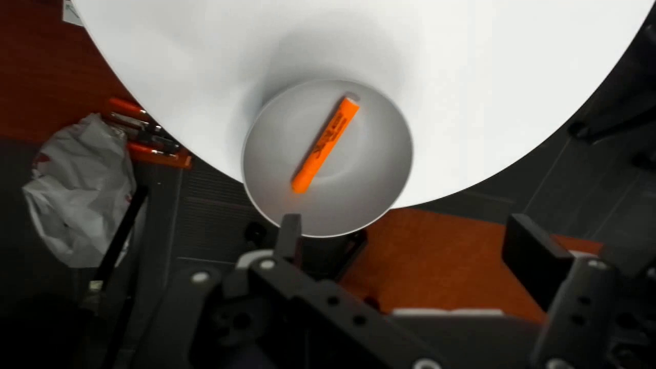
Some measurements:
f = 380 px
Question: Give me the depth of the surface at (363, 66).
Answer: I'd estimate 39.3 cm.

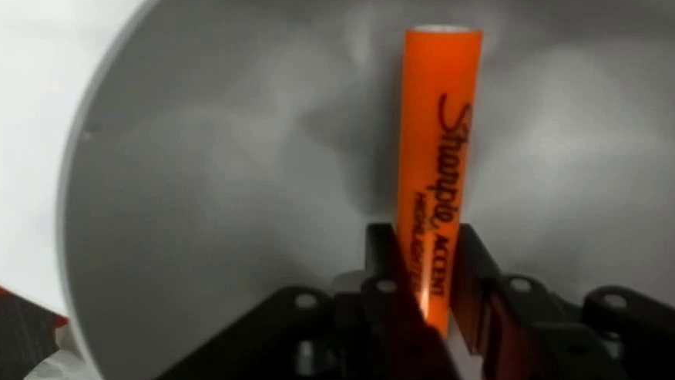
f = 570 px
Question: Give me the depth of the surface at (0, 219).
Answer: I'd estimate 19.6 cm.

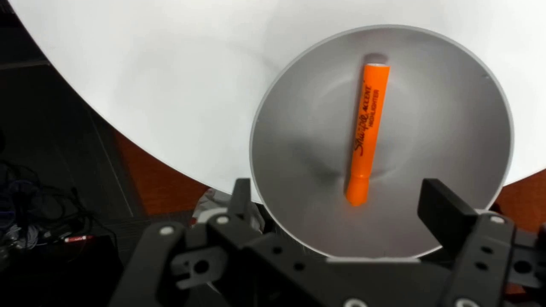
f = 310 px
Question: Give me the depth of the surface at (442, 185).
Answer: I'd estimate 14.5 cm.

